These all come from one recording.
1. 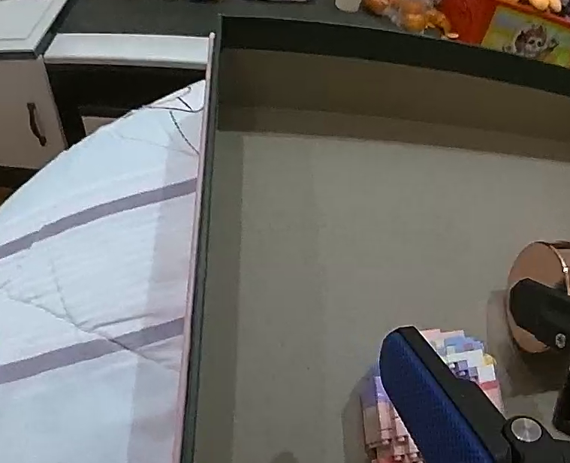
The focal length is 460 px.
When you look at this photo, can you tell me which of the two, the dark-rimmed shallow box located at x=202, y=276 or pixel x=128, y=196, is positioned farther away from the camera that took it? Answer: Pixel x=128, y=196
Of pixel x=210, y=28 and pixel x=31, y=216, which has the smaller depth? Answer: Pixel x=31, y=216
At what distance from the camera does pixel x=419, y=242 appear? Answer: 20.9 cm
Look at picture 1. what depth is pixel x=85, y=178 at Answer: 20.4 cm
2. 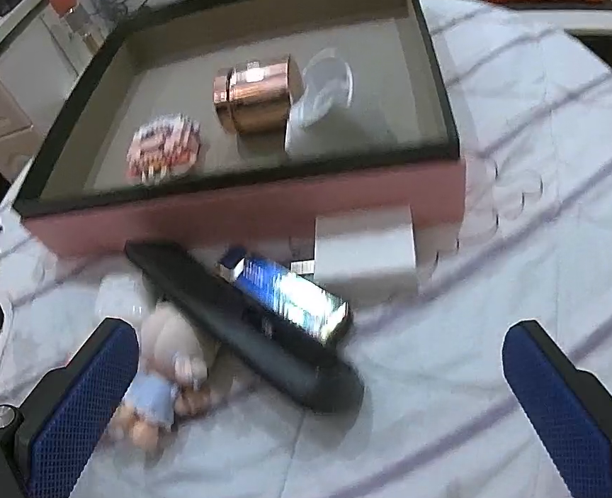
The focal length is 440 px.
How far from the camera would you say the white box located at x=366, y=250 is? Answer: 20.7 cm
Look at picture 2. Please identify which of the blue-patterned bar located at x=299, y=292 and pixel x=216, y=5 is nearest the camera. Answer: The blue-patterned bar located at x=299, y=292
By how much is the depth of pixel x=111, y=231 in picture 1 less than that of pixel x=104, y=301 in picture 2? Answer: 4.4 cm
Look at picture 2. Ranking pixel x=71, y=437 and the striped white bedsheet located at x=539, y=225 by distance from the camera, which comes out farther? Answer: The striped white bedsheet located at x=539, y=225
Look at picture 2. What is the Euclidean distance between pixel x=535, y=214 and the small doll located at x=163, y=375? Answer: 20.6 cm
